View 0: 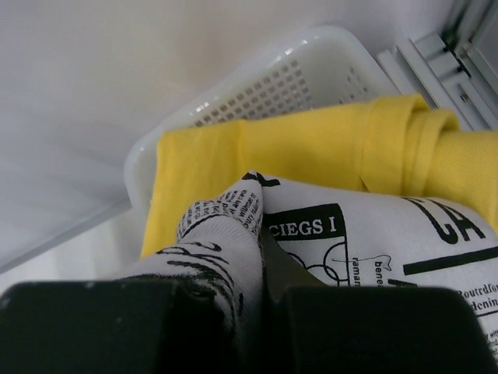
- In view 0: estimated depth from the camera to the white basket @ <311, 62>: 0.31 m
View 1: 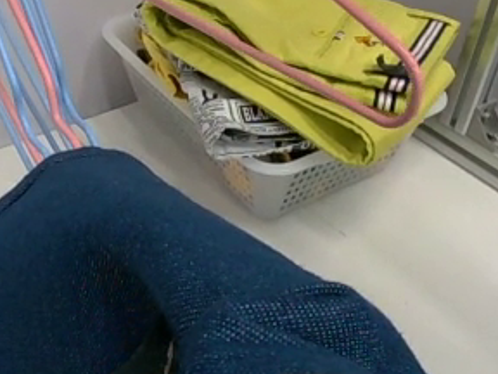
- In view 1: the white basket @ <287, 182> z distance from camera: 0.66 m
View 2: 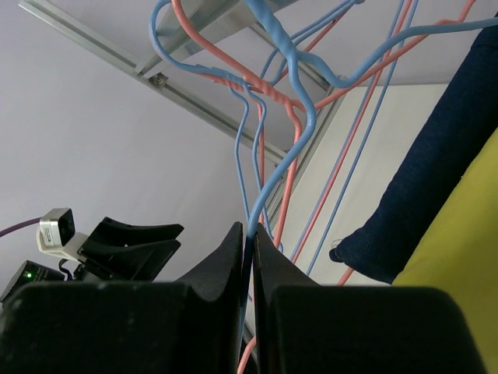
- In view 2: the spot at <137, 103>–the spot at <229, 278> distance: 0.75 m
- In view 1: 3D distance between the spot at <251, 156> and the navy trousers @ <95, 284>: 0.48 m
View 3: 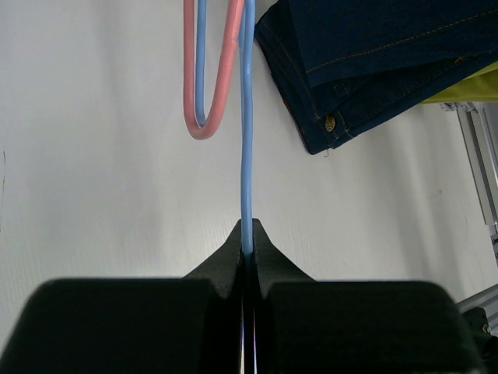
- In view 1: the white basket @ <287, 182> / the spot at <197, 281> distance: 0.55 m
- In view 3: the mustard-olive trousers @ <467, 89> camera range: 0.32 m
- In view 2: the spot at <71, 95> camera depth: 0.68 m
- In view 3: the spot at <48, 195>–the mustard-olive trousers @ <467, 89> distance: 0.45 m
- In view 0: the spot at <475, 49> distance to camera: 0.35 m
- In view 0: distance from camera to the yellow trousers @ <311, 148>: 0.27 m
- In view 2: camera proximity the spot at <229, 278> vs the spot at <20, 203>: the spot at <229, 278>
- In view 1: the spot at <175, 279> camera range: 0.12 m
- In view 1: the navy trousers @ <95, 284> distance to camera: 0.15 m
